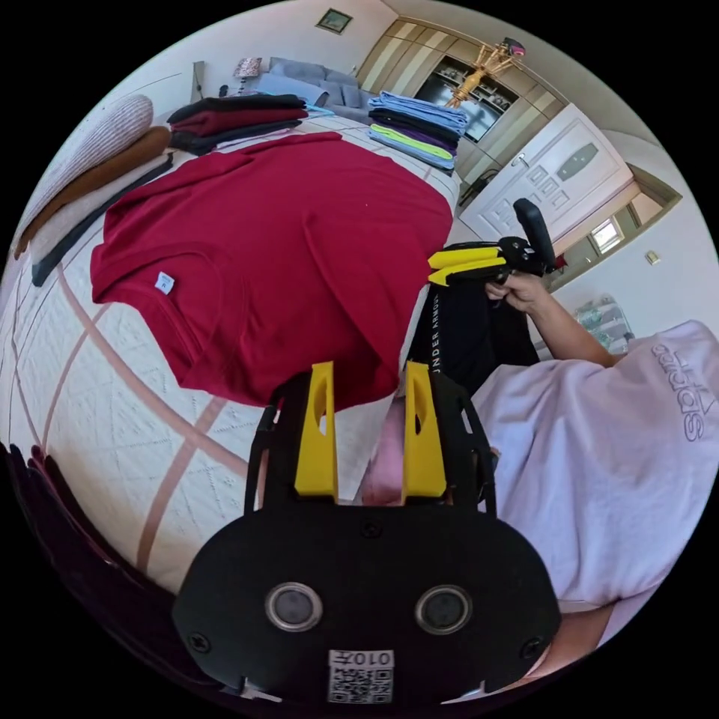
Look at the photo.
What's the distance from my viewpoint to point [246, 227] (millimetres)? A rough figure will do.
It's 194 mm away.
What's the distance from my viewpoint to point [398, 310] (millimetres)? A rough figure will do.
It's 242 mm away.
What's the distance from my viewpoint to point [279, 457] (millimetres)? A rough figure will do.
It's 71 mm away.
What's the distance from my viewpoint to point [457, 308] (millimetres)? A rough figure will do.
It's 371 mm away.
